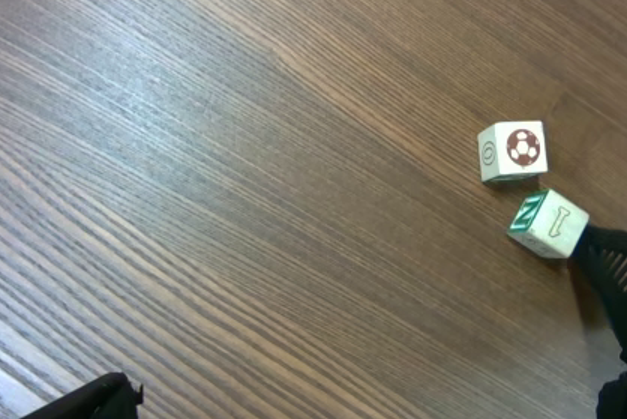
The small green-printed cube at [549, 221] gets reached by a sideways scan starting at the image centre if the scan goes which way, left or right?
Answer:
Right
Should the camera pan right to bring the small green-printed cube at [549, 221] to the centre of the shot?
Answer:
Yes
